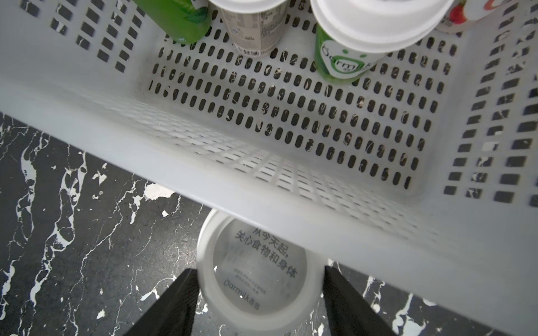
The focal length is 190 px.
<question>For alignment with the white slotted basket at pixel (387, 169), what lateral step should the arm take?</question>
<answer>0.107 m right</answer>
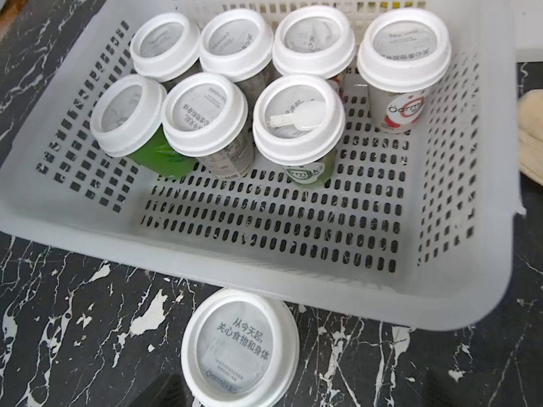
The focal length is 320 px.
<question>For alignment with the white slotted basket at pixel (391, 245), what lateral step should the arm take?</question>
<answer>0.073 m right</answer>
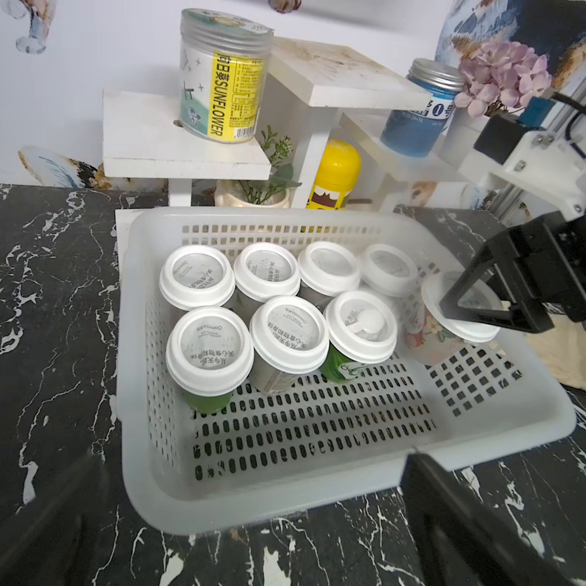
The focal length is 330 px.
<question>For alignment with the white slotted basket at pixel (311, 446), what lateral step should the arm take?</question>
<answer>0.050 m right</answer>
